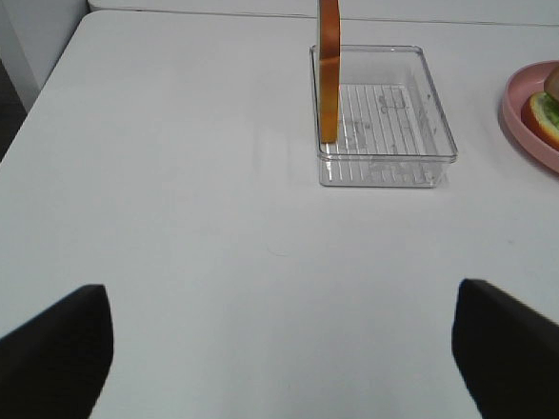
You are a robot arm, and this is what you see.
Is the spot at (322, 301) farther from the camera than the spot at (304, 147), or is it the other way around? The spot at (304, 147)
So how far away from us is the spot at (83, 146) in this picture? 19.8 in
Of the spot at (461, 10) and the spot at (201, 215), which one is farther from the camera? The spot at (461, 10)
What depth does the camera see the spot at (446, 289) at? 16.1 in
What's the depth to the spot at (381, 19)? 27.1 in
